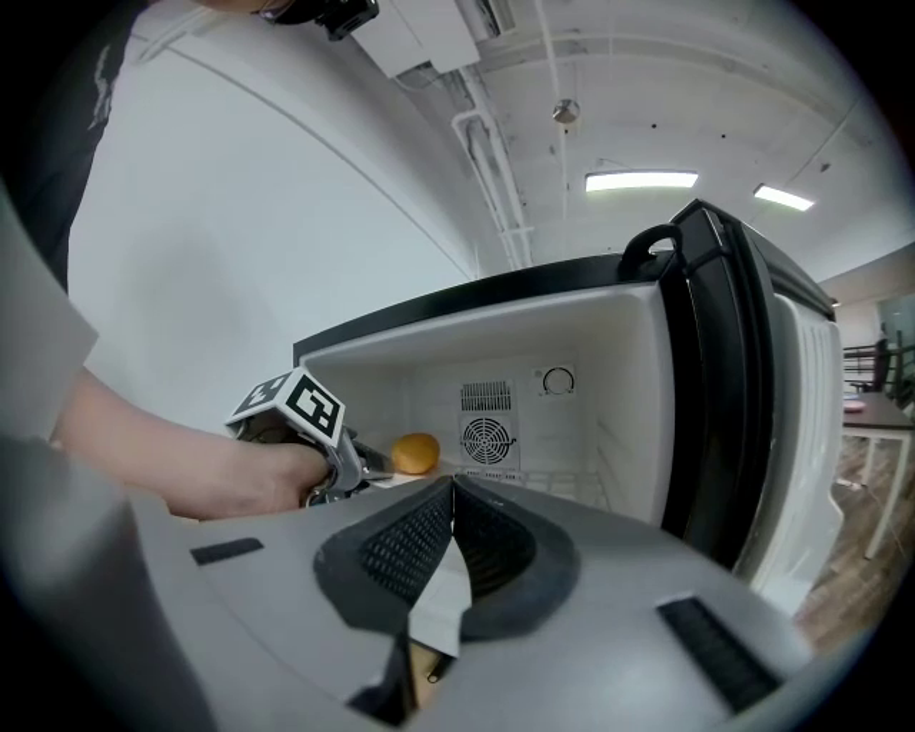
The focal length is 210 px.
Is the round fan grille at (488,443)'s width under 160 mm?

Yes

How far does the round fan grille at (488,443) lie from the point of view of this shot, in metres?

About 0.331 m.

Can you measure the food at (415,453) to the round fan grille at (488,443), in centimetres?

Roughly 11.7 cm.

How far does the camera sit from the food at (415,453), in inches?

11.2 in.

